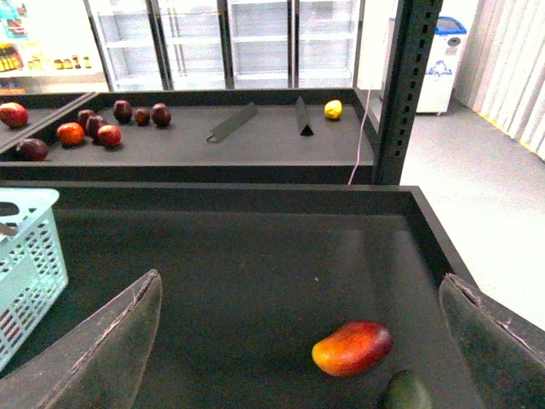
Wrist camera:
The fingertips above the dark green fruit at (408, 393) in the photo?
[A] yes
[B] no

A

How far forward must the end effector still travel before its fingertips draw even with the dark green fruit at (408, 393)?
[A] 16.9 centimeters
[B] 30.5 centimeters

A

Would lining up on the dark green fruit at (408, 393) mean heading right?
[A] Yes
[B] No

A

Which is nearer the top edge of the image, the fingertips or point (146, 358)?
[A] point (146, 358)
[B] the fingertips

B

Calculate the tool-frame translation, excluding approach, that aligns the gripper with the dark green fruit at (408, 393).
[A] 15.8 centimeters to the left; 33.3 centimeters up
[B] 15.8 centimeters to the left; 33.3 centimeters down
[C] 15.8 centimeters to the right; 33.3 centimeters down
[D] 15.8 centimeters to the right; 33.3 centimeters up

C

